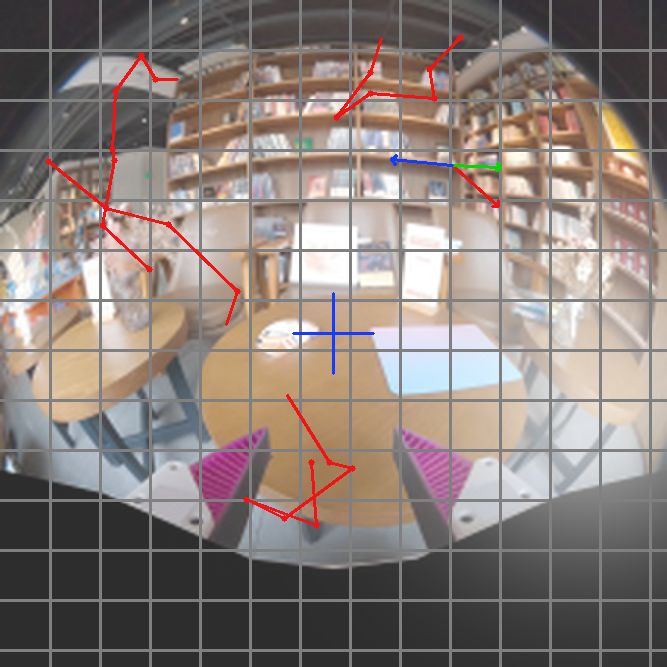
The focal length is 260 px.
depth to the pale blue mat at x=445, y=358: 43.3 cm
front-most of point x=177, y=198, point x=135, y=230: point x=135, y=230
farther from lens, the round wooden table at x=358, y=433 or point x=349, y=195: point x=349, y=195
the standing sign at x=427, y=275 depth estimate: 58.8 cm
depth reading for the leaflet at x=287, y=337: 45.3 cm
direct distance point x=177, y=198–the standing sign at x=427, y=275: 227.7 cm
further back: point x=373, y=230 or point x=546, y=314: point x=373, y=230
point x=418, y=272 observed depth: 60.4 cm
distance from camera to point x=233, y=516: 7.7 cm
